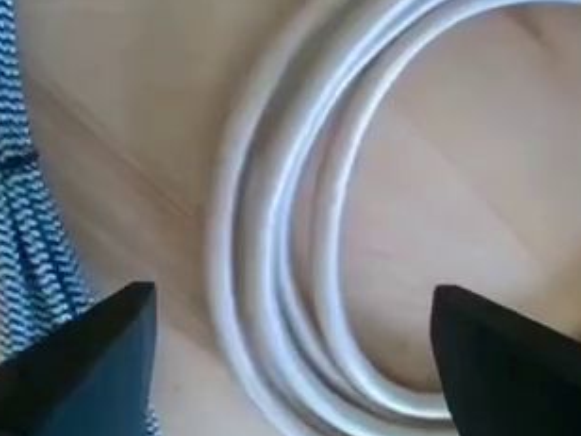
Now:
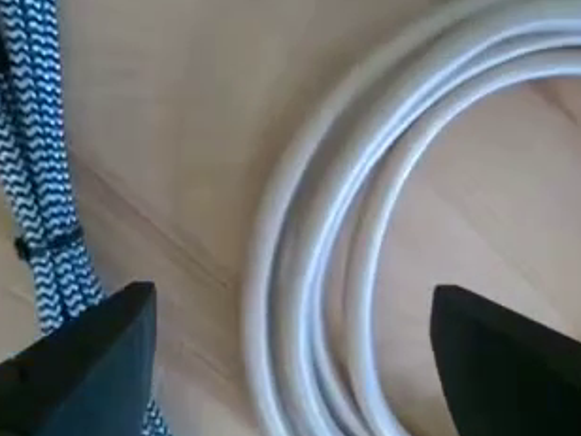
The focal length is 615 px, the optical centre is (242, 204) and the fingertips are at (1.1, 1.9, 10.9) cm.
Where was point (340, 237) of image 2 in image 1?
[306, 171]
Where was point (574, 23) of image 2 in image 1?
out of view
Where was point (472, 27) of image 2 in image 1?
out of view
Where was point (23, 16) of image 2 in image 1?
out of view
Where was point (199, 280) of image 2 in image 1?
[161, 209]
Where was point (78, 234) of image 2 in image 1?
[32, 158]
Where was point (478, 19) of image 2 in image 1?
out of view
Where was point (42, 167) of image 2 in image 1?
out of view
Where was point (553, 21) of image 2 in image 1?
out of view
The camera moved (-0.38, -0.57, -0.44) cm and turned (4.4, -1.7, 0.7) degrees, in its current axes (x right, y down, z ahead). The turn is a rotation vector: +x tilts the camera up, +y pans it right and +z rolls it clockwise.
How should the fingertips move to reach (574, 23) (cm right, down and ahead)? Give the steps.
Match in image 1: out of view, so can't triangulate
Depth by eye: about 12.6 cm
Right of the camera = (x - centre x) * depth / focal length = (574 - 242) * 12.6 / 615 = 6.8 cm
Down from the camera = (y - centre y) * depth / focal length = (23 - 204) * 12.6 / 615 = -3.7 cm
From the fingertips = (right, down, depth) - fingertips = (6.8, -3.7, 12.6) - (1.1, 1.9, 10.9) = (5.7, -5.6, 1.7) cm
Between the fingers? no
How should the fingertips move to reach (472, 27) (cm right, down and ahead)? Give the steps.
Match in image 1: out of view, so can't triangulate
Depth by eye: about 12.4 cm
Right of the camera = (x - centre x) * depth / focal length = (472 - 242) * 12.4 / 615 = 4.6 cm
Down from the camera = (y - centre y) * depth / focal length = (27 - 204) * 12.4 / 615 = -3.6 cm
From the fingertips = (right, down, depth) - fingertips = (4.6, -3.6, 12.4) - (1.1, 1.9, 10.9) = (3.5, -5.5, 1.5) cm
Between the fingers? no
